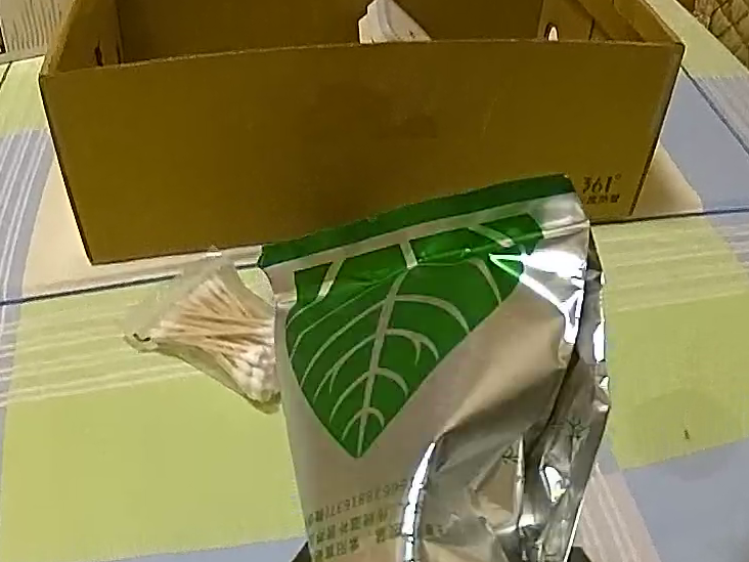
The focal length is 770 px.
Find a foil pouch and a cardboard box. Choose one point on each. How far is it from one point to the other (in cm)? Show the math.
Foil pouch: at (443, 331), depth ~ 13.8 cm
Cardboard box: at (215, 99), depth ~ 33.4 cm
Difference across the image ~ 16.5 cm
Depth difference = 33.4 - 13.8 = 19.6 cm
Total distance = sqrt(difference across the image**2 + depth difference**2) = sqrt(16.5**2 + 19.6**2) = 25.6 cm
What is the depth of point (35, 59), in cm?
53.0
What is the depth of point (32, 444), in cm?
32.6
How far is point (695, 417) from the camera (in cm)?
37.6
